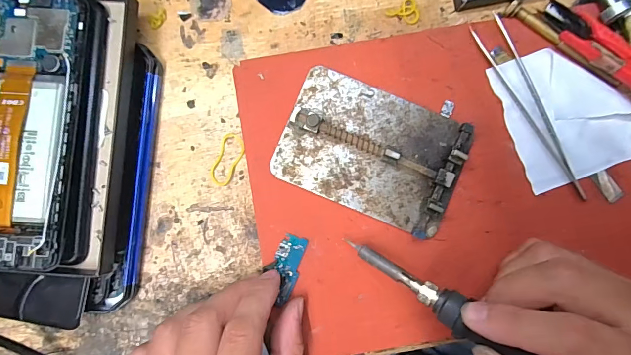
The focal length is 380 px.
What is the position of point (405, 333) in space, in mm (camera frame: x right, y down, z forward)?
(59, 102, 244)

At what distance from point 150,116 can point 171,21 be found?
68 mm

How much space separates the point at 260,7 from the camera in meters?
0.260

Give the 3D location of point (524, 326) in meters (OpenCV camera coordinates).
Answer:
(0.097, 0.069, 0.173)

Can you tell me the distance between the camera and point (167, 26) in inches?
10.14

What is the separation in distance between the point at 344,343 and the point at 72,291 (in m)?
0.176

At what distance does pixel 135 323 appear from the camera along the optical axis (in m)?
0.251

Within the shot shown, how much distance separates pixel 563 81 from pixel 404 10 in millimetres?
116

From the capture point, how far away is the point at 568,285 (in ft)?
0.582

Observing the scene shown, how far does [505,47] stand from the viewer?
0.816 feet

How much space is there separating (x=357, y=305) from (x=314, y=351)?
41 millimetres

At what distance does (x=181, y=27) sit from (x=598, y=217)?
30.9cm

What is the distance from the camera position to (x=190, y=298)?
0.830 ft

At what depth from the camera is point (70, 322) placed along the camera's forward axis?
0.231m

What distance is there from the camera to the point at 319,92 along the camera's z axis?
25.0 centimetres

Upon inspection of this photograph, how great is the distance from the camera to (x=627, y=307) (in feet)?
0.570

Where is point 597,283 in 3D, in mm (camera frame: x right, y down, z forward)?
(132, 50, 176)

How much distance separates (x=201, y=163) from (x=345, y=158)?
0.098 meters
